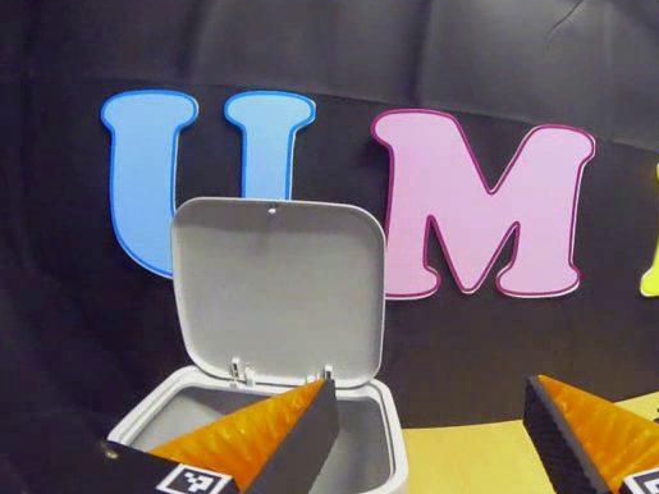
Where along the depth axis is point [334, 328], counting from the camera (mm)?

375 mm.

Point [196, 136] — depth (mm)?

566 mm.

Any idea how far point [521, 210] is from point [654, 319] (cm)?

39.3 cm.

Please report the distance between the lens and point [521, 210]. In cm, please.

56.7 cm.

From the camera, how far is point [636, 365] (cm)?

61.0 cm.

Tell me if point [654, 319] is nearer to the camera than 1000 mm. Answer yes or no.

Yes.

